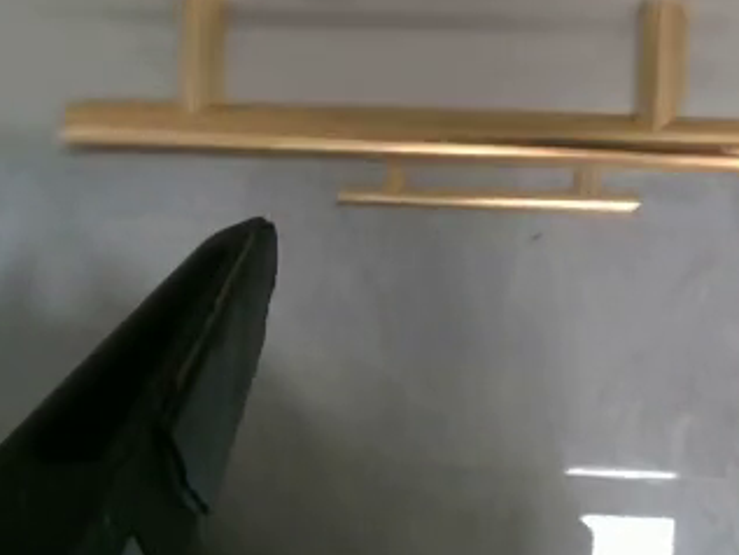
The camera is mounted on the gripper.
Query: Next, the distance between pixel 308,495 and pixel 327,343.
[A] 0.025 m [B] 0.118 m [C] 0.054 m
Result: [B]
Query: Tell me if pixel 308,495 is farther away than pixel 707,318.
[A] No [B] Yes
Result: [B]
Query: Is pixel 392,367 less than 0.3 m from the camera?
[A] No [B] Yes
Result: [A]
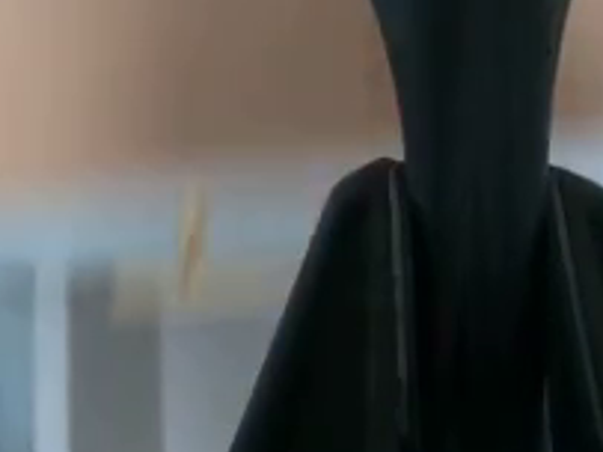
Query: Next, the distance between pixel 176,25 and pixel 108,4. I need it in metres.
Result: 0.015 m
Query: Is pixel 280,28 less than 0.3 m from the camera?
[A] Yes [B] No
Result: [A]
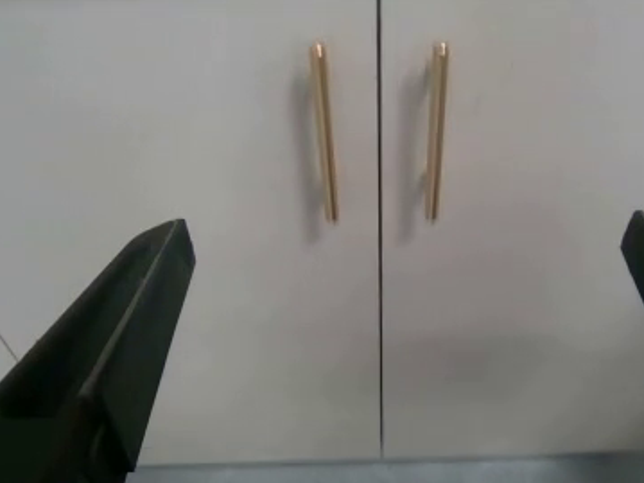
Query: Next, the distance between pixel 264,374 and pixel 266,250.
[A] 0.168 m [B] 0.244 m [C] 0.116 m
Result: [A]
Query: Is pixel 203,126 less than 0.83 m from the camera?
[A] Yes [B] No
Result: [A]
